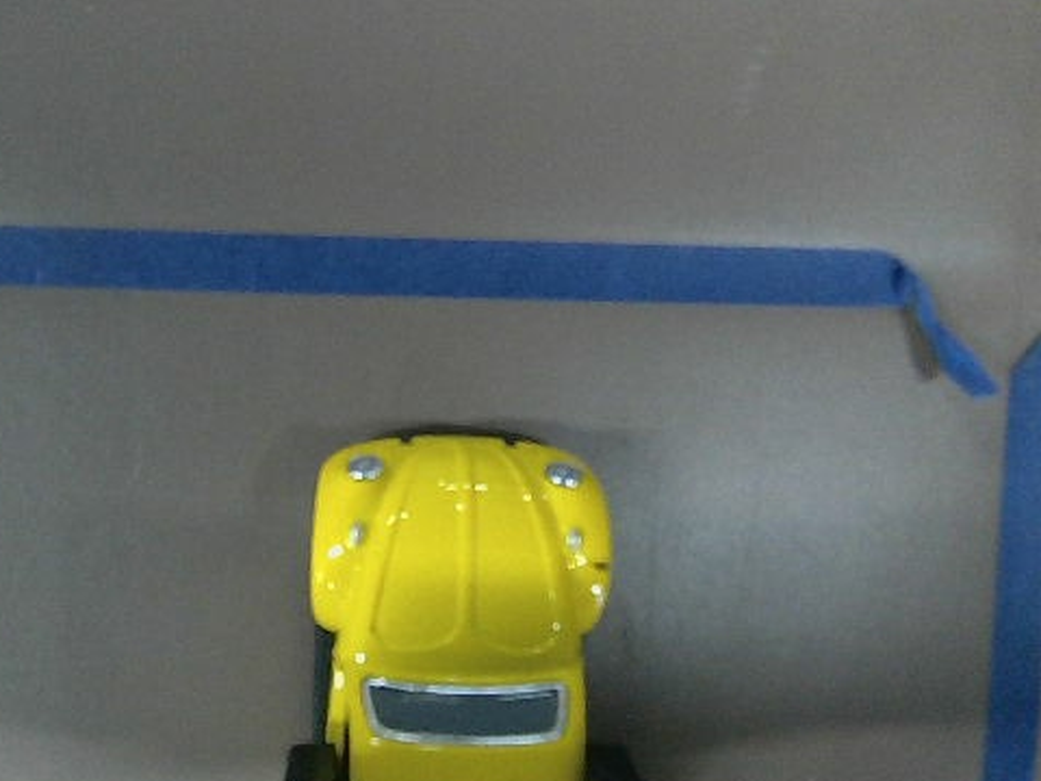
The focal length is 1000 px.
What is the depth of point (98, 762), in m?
0.18
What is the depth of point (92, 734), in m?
0.18
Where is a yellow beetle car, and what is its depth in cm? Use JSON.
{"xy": [463, 608], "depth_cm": 14.4}
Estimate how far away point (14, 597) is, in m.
0.18
